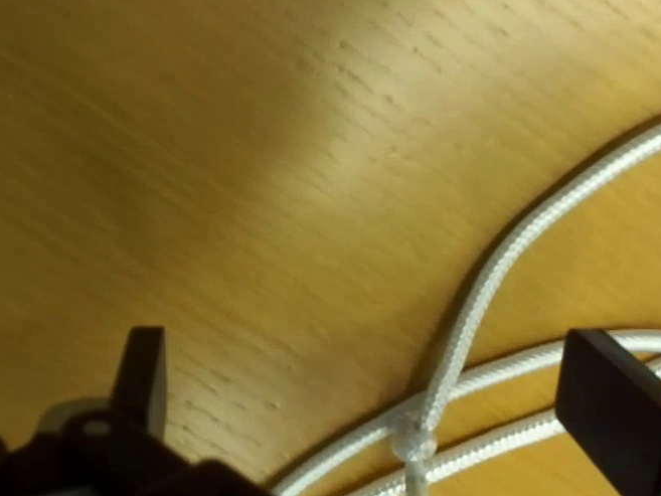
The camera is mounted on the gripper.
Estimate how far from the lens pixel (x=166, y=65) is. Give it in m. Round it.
0.18
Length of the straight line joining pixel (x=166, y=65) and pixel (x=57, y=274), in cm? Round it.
6
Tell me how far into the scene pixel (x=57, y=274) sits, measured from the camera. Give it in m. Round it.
0.19
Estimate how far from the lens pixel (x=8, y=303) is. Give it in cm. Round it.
19
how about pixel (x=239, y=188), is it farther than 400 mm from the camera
no
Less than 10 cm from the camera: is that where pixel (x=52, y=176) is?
no
